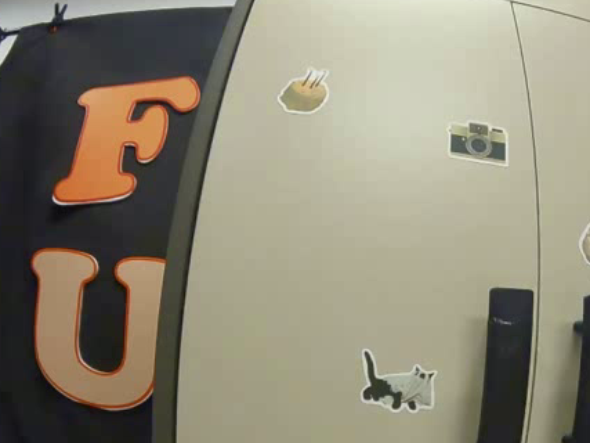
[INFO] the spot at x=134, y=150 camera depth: 93 cm
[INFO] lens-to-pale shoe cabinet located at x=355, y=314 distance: 30 cm
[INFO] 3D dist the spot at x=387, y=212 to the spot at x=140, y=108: 84 cm
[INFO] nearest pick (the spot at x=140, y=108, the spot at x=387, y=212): The spot at x=387, y=212
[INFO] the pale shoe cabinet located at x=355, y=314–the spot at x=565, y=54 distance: 36 cm
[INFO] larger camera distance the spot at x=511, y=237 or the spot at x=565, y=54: The spot at x=565, y=54
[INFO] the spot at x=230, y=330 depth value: 31 cm
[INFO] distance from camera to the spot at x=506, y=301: 27 cm
